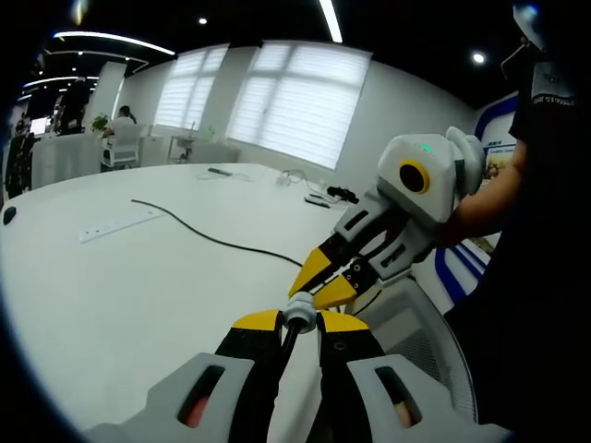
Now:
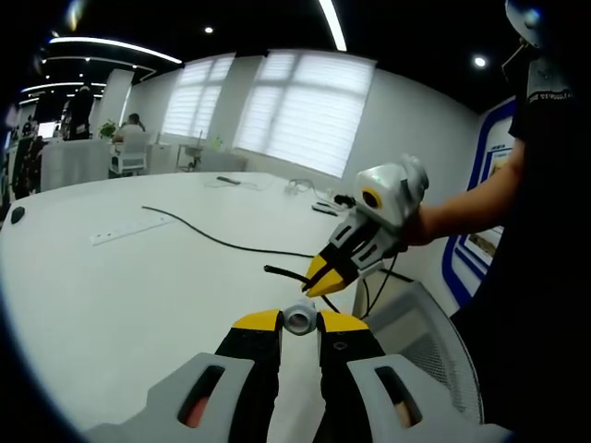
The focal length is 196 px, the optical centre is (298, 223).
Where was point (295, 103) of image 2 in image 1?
[289, 94]
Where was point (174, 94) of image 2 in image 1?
[166, 86]
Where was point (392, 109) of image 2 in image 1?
[387, 101]
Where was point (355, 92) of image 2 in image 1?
[349, 84]
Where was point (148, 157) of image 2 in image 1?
[140, 149]
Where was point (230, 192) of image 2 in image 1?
[222, 184]
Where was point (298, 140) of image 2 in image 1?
[291, 131]
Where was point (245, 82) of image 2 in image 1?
[238, 73]
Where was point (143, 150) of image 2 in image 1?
[135, 143]
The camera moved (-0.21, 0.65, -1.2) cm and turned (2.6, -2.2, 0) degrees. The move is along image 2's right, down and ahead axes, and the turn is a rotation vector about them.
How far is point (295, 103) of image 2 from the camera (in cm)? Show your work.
Same point in image 1: (289, 94)
Lens distortion: too large to triangulate
Depth by eye ≈ 240.3 cm
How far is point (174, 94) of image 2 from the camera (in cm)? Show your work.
Same point in image 1: (166, 86)
Lens distortion: too large to triangulate
Depth by eye ≈ 317.3 cm
